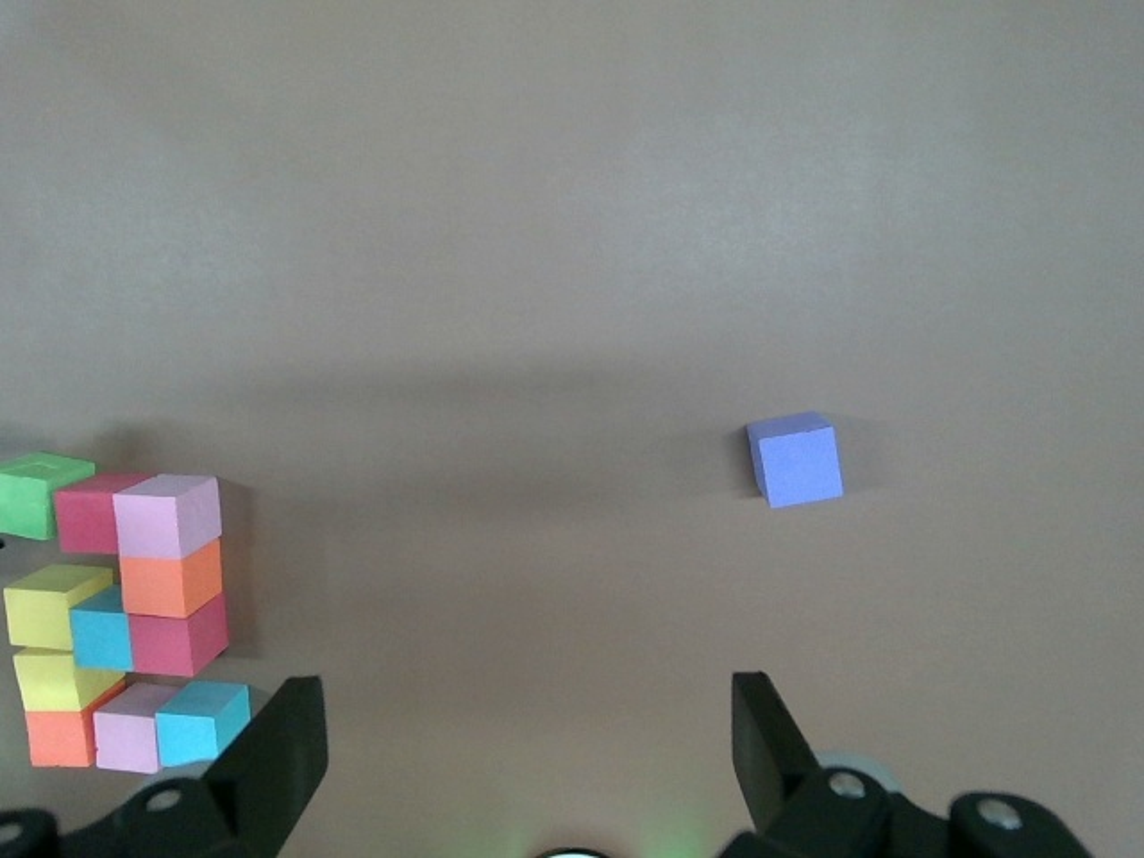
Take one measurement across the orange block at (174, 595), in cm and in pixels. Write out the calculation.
Real span ≈ 5.6 cm
Edges: (168, 559), (179, 617)
Apparent span = sqrt((179 - 168)^2 + (617 - 559)^2) = 59 px
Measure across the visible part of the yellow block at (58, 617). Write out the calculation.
Real span ≈ 8.5 cm
Edges: (58, 565), (58, 649)
Apparent span = 649 - 565 = 84 px
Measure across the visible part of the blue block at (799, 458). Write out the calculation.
Real span ≈ 6.3 cm
Edges: (755, 467), (836, 452)
Apparent span = sqrt((836 - 755)^2 + (467 - 452)^2) = 82 px
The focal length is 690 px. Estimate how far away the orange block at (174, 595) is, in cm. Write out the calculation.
Depth = focal length * real span / apparent span = 690 * 5.6 / 59 = 65.5 cm
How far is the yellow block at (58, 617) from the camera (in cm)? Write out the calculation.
Depth = focal length * real span / apparent span = 690 * 8.5 / 84 = 69.8 cm
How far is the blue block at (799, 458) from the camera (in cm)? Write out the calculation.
Depth = focal length * real span / apparent span = 690 * 6.3 / 82 = 53.0 cm
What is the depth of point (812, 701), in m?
0.656
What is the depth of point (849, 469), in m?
0.608
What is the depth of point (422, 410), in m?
0.633
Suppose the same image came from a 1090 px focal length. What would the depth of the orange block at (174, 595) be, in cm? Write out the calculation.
Depth = focal length * real span / apparent span = 1090 * 5.6 / 59 = 103.5 cm
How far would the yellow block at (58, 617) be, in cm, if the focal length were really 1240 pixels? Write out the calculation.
Depth = focal length * real span / apparent span = 1240 * 8.5 / 84 = 125.5 cm
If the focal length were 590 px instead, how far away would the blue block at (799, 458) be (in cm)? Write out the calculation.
Depth = focal length * real span / apparent span = 590 * 6.3 / 82 = 45.3 cm
